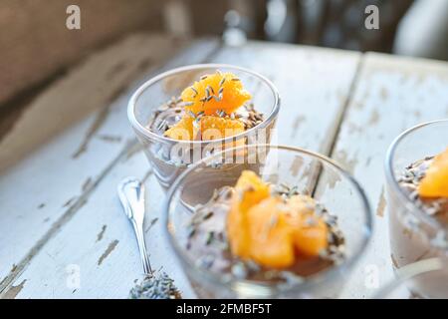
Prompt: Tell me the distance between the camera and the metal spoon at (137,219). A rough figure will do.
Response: approx. 39cm

